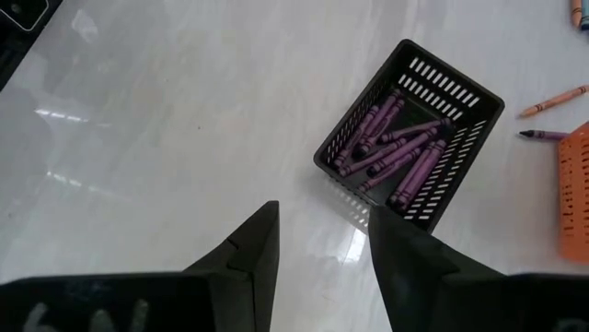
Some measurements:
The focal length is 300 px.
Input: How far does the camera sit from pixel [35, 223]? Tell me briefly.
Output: Pixel [35, 223] lies at roughly 0.274 m from the camera.
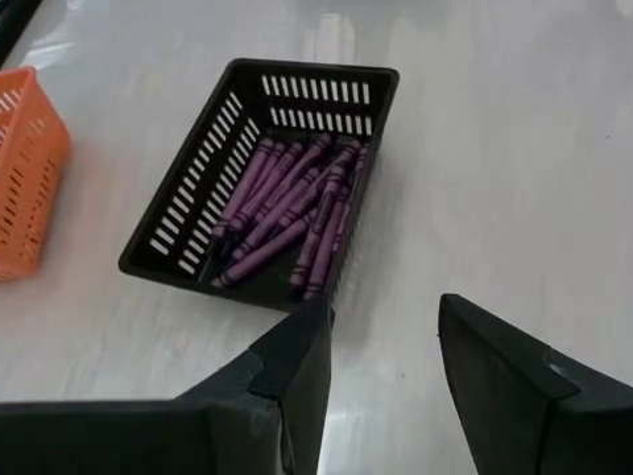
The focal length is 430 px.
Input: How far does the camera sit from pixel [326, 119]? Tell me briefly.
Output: Pixel [326, 119] lies at roughly 0.296 m from the camera.
